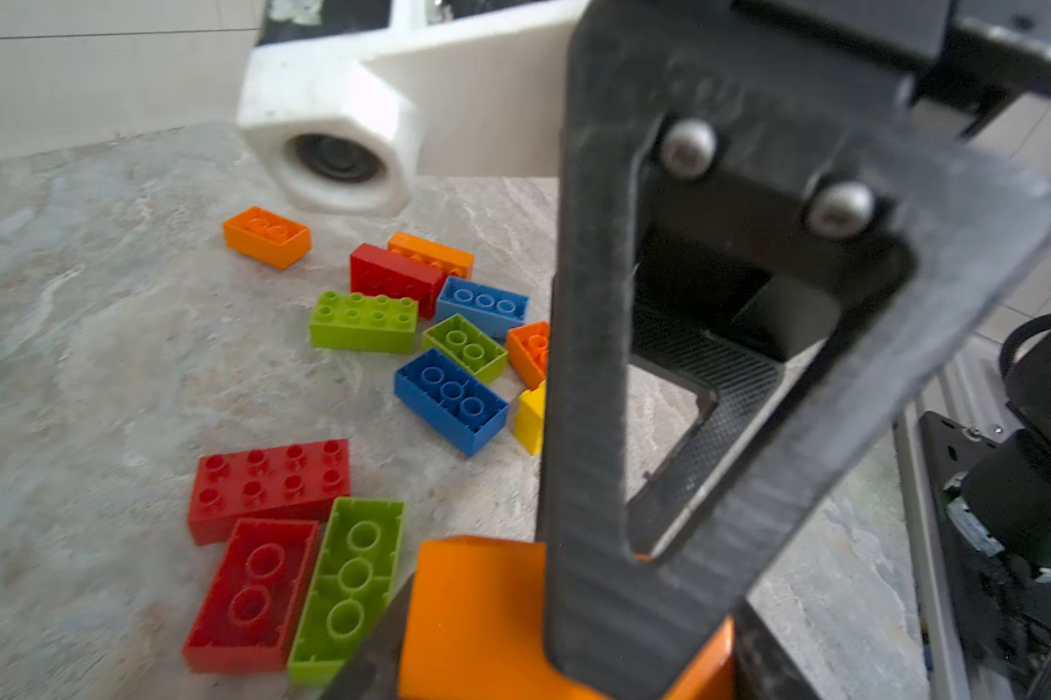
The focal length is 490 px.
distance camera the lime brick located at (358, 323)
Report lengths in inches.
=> That's 12.1 inches.
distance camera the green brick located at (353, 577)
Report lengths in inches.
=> That's 8.2 inches.
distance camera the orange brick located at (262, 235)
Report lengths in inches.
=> That's 13.7 inches.
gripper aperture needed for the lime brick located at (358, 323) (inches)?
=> 1.4 inches, roughly.
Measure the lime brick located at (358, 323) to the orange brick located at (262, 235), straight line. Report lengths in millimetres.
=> Roughly 113 millimetres.
